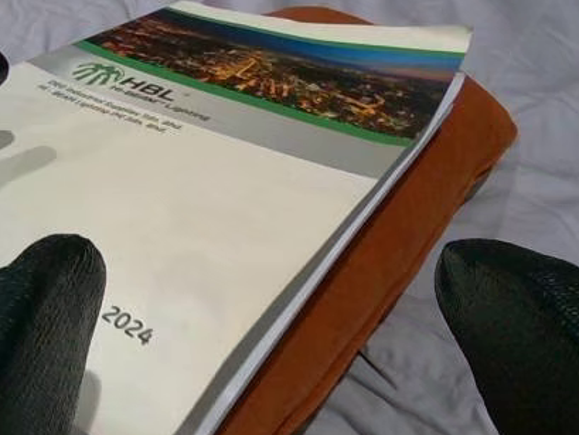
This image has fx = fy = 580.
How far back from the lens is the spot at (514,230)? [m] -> Roughly 0.408m
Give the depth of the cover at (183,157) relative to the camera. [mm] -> Roughly 226mm
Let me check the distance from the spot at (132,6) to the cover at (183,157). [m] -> Roughly 0.433m
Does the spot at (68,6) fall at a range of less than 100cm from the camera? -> Yes
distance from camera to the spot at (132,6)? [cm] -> Roughly 59.1cm
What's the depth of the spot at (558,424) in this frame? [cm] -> Roughly 7.3cm
